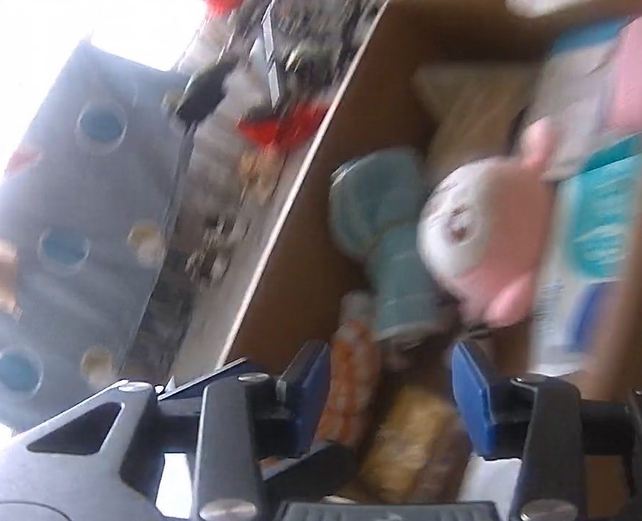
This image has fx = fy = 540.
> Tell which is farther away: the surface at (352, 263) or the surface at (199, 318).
the surface at (199, 318)
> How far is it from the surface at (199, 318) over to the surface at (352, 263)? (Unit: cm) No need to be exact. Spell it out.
two hundred five centimetres
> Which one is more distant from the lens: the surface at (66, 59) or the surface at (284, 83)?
the surface at (66, 59)
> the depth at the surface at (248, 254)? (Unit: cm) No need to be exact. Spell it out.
two hundred twenty-one centimetres
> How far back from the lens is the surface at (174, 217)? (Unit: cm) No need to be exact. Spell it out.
two hundred forty-four centimetres
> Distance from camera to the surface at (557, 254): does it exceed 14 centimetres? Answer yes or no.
yes
